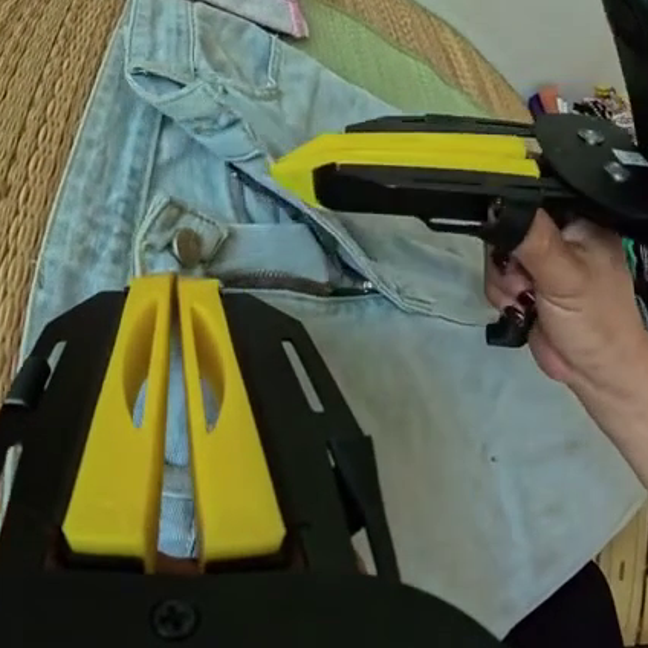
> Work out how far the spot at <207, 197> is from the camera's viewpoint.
Looks like 35.6 centimetres.
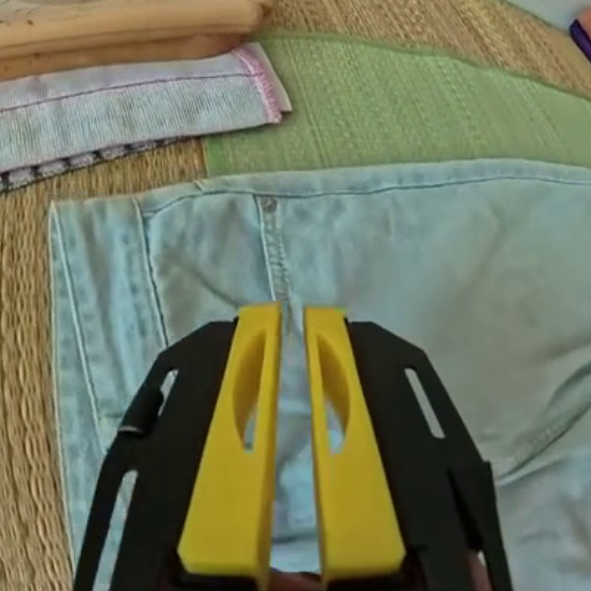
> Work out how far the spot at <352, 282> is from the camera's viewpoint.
Looks like 42.4 centimetres.
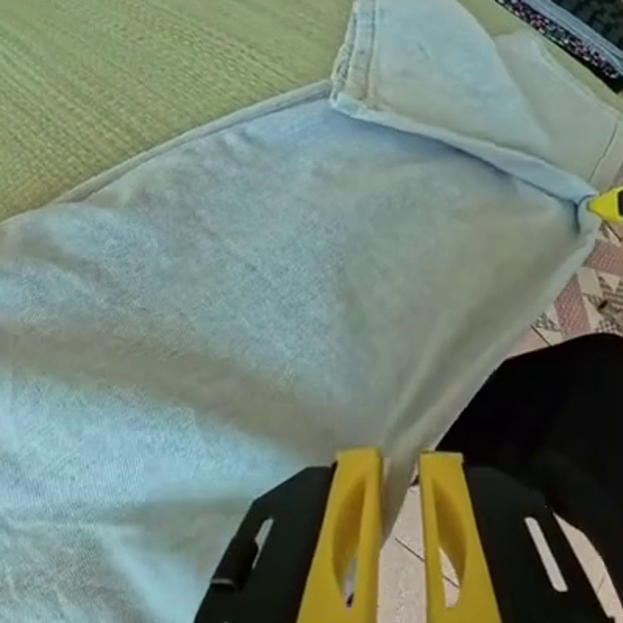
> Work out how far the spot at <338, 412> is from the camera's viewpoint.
Looks like 31.4 centimetres.
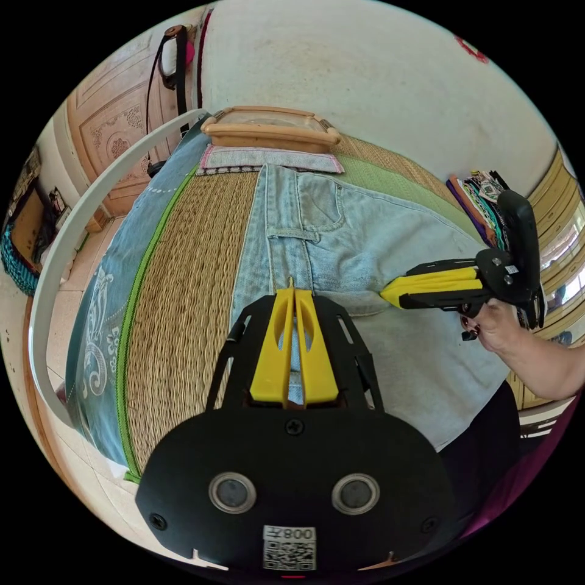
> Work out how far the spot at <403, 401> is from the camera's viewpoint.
Looks like 23.7 centimetres.
